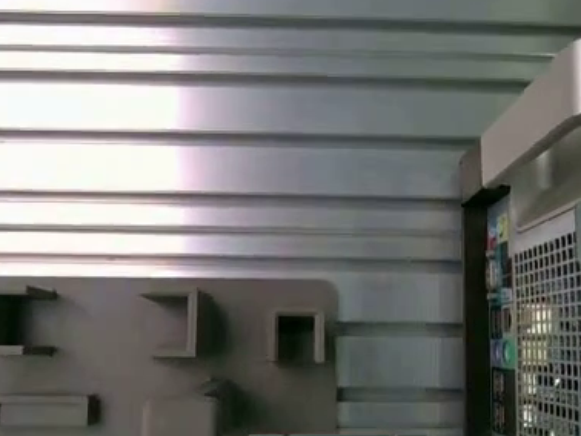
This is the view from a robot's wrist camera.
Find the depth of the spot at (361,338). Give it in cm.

36.9

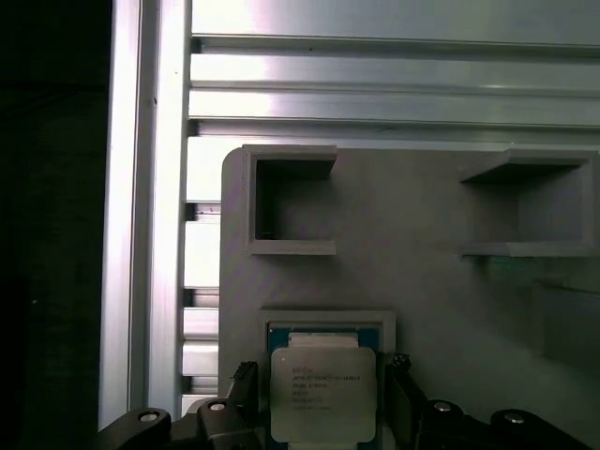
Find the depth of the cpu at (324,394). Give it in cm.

14.7

